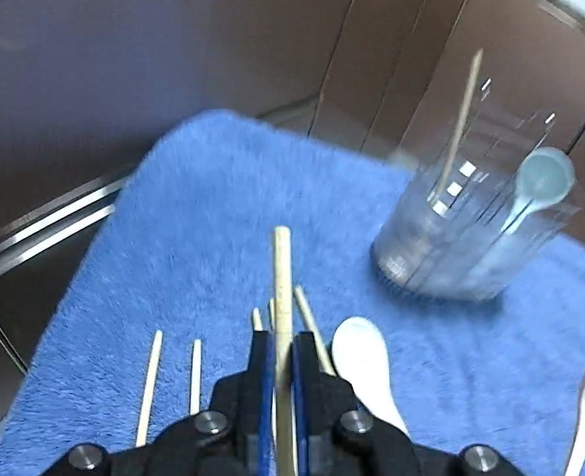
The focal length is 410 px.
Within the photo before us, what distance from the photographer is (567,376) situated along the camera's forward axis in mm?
316

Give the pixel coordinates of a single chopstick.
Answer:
(284, 386)

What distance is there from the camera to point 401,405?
26.5 cm

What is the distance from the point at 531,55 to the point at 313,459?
3.623 feet

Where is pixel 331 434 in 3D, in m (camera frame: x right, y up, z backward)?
(0.008, -0.039, -0.074)

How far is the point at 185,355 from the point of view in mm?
253

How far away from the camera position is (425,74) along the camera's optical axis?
1005 mm

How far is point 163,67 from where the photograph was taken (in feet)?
1.142

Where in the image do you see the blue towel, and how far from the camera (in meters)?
(224, 202), 0.356 meters

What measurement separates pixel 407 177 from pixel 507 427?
0.298 m

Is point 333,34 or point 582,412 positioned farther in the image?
point 333,34

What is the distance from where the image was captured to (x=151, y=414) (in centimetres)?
22.0

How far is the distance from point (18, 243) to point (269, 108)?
14.52 inches

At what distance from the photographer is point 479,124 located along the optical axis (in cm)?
28.7

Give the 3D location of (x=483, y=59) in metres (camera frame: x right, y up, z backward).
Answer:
(0.514, 0.477, -0.925)

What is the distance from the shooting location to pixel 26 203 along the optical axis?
0.311 meters

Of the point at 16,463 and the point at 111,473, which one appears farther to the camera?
the point at 16,463

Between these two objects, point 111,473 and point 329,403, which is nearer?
point 111,473

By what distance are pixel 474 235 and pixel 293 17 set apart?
0.339 metres
